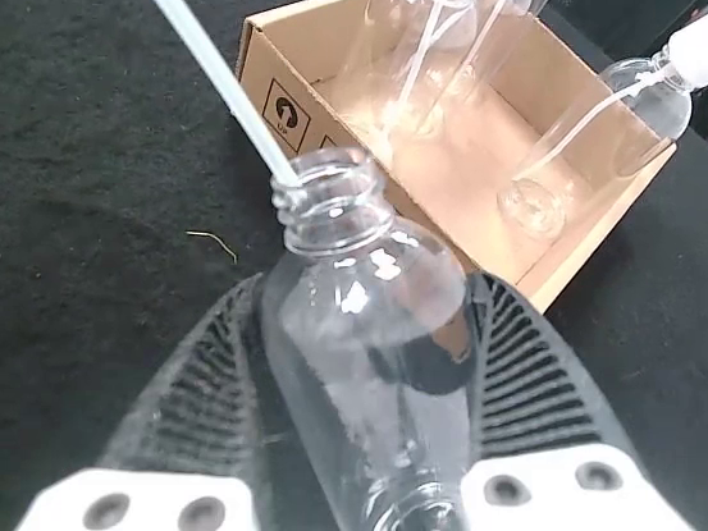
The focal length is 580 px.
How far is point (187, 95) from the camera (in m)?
0.258
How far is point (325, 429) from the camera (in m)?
0.123
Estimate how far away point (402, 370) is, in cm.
11.9
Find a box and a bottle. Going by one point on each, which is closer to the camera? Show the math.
Box: at (295, 45), depth ~ 24.6 cm
Bottle: at (368, 333), depth ~ 11.8 cm
Depths: 11.8 < 24.6
Closer to the camera: bottle
